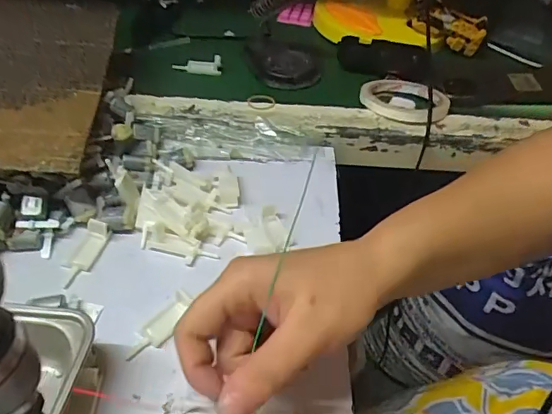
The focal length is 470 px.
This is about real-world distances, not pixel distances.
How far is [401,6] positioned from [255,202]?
1.440 ft

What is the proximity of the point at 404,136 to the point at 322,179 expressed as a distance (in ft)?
0.357

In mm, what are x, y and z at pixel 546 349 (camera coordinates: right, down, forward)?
(406, 213, 707)

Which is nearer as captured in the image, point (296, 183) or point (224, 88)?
point (296, 183)

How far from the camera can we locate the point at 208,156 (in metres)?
0.479

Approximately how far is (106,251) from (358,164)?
280 mm

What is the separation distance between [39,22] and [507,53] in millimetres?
607

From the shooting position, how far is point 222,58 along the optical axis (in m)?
0.571

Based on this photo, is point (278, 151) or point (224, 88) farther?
point (224, 88)

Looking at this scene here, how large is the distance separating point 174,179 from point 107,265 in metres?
0.102

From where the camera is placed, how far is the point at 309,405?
30.6 cm

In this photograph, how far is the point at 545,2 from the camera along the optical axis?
754mm

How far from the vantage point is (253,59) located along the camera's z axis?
57.4 centimetres

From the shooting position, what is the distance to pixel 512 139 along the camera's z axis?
0.500 m

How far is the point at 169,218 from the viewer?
0.393 metres

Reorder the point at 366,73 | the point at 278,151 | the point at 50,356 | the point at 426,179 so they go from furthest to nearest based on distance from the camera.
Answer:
the point at 366,73
the point at 426,179
the point at 278,151
the point at 50,356

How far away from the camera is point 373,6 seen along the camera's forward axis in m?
0.713

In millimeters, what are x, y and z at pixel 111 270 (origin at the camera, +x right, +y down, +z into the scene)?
(-131, 50, 376)

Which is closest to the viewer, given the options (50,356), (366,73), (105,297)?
(50,356)

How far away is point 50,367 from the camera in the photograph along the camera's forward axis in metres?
0.300

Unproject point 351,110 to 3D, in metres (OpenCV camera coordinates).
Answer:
(0.083, -0.106, 0.517)

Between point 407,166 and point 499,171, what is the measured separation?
19.4 centimetres

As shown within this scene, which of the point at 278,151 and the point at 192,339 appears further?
the point at 278,151
